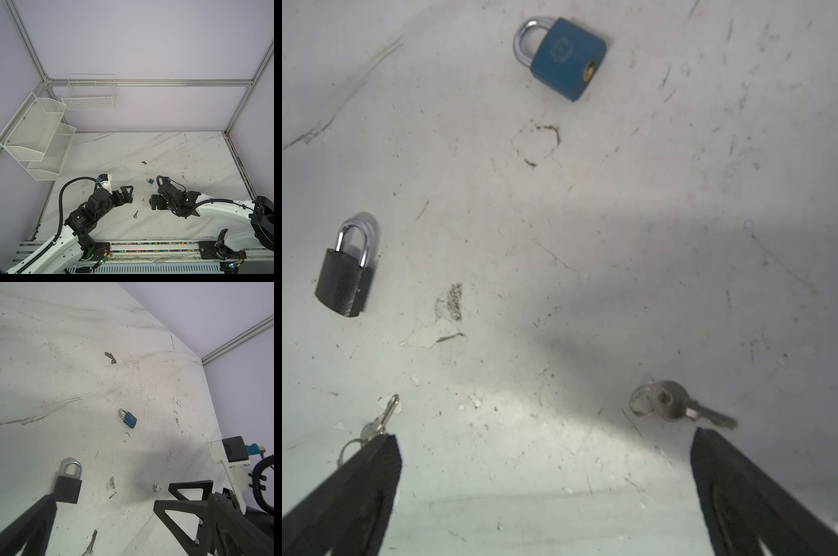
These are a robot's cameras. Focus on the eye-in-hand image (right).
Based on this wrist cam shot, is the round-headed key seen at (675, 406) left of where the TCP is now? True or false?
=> false
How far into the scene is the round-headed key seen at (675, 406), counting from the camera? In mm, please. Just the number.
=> 124
